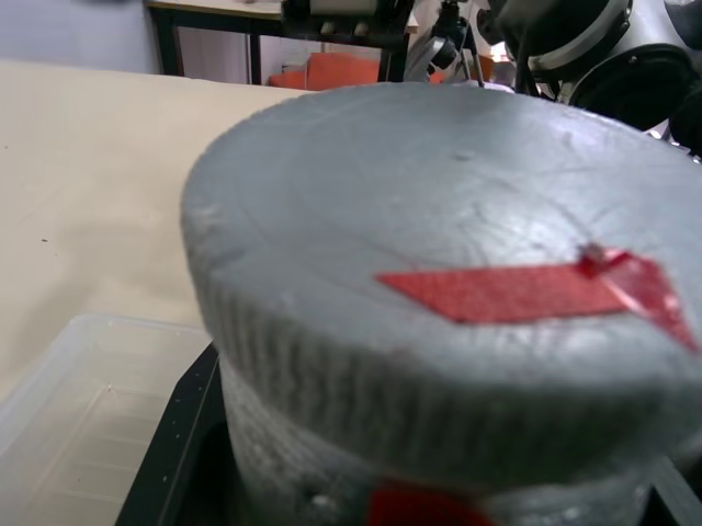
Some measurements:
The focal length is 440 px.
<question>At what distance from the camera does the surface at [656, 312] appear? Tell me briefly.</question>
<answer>Roughly 2.4 inches.</answer>
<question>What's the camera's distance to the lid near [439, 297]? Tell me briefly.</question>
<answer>It's about 2.4 inches away.</answer>
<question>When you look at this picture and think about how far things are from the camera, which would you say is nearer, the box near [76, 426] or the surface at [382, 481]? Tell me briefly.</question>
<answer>The surface at [382, 481] is nearer.</answer>
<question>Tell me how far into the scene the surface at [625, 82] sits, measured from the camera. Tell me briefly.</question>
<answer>Roughly 9.3 inches from the viewpoint.</answer>
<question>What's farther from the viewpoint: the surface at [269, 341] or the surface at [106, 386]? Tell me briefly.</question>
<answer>That's the surface at [106, 386].</answer>
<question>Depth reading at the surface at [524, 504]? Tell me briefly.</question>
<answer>About 2.5 inches.</answer>
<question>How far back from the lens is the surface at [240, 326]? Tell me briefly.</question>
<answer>Somewhere near 2.5 inches.</answer>
